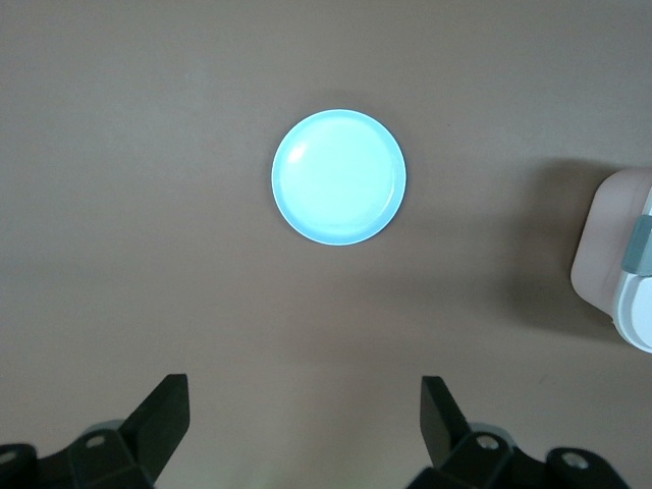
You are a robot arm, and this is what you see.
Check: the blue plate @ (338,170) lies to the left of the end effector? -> No
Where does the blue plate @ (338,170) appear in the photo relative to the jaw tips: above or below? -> Above
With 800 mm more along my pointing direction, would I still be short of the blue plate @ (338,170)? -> No
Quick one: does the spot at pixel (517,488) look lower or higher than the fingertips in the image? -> Lower
